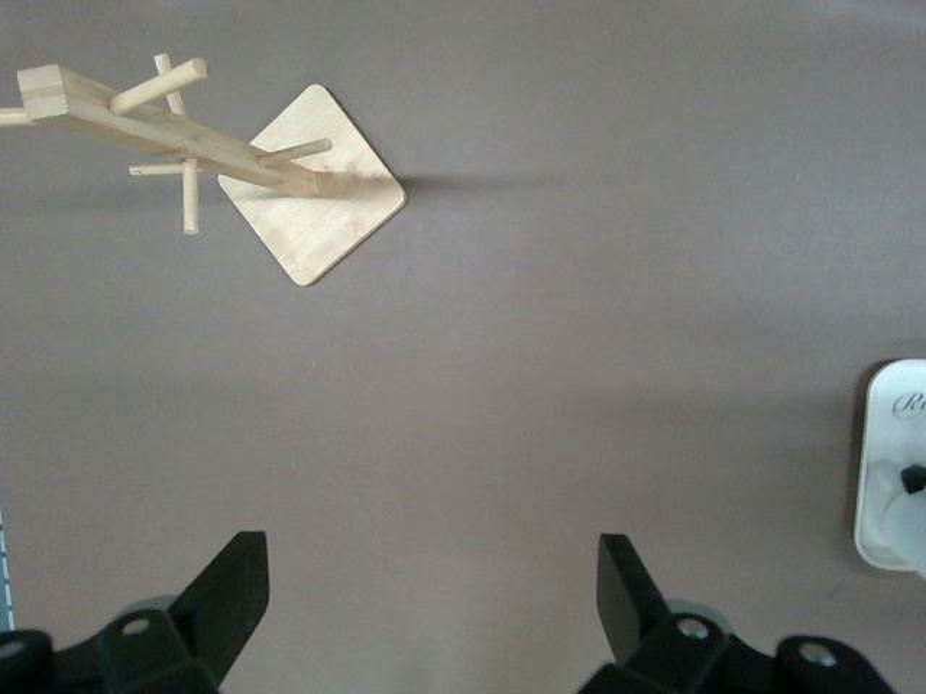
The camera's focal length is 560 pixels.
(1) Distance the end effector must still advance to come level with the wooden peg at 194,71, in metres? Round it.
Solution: 0.14 m
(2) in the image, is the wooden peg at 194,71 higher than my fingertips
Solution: yes
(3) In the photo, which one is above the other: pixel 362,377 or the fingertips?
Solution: pixel 362,377
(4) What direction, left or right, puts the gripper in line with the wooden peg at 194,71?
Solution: left
